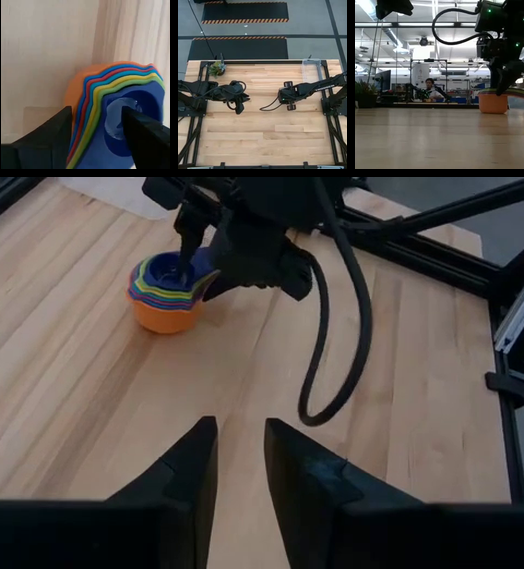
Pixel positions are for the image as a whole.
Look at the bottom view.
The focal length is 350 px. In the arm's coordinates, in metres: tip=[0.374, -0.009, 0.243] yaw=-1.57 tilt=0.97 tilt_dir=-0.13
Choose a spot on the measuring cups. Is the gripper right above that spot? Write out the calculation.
Measuring cups: at (161, 295)
Going straight down, the gripper lands at: (173, 556)
Gap right in the picture ≈ -0.038 m
Gap up in the picture ≈ 0.237 m
Picture right, in the arm's axes = (cos(yaw), sin(yaw)) = (cos(-1.57), sin(-1.57)) = (0.001, -1.000)
Picture up, in the arm's axes = (-sin(yaw), cos(yaw)) = (1.000, 0.001)
Move = gap right × picture right + gap up × picture up = -0.038 × (0.001, -1.000) + 0.237 × (1.000, 0.001) = (0.237, 0.038) m
New position = tip + move = (0.374, -0.009) + (0.237, 0.038) = (0.611, 0.029) m
Distance to move = √(0.237² + 0.038²) = 0.240 m
Lined up (within 0.02 m)? 0.240 ≥ 0.02, so no
